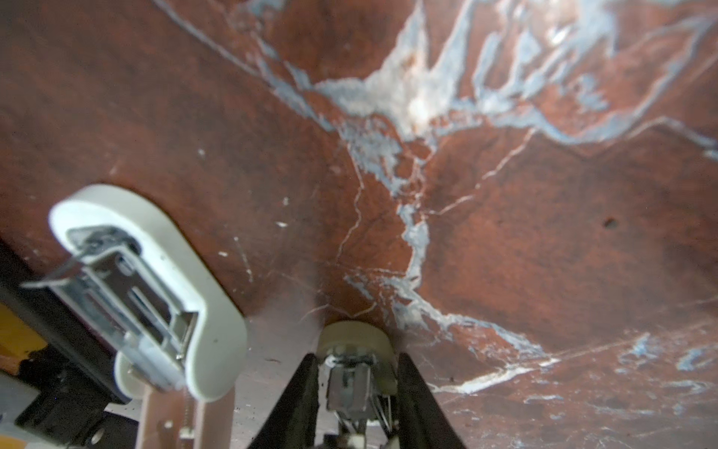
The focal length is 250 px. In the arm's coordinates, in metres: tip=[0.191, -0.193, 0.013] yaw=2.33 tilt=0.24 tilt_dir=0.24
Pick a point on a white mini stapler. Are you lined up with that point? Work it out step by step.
White mini stapler: at (148, 296)
Going straight down, the gripper lands at: (355, 369)
Error right in the image ≈ -0.057 m
Error up in the image ≈ 0.040 m
Image right, in the arm's axes = (cos(yaw), sin(yaw)) = (cos(2.33), sin(2.33)) = (-0.688, 0.725)
Image up, in the arm's axes = (-sin(yaw), cos(yaw)) = (-0.725, -0.688)
Move = error right * image right + error up * image up = -0.057 * (-0.688, 0.725) + 0.040 * (-0.725, -0.688) = (0.010, -0.069) m
Target = tip + move = (0.191, -0.193) + (0.010, -0.069) = (0.201, -0.262) m
Distance to move = sqrt(0.010^2 + (-0.069)^2) = 0.070 m
Lined up (within 0.02 m)? 0.070 >= 0.02, so no
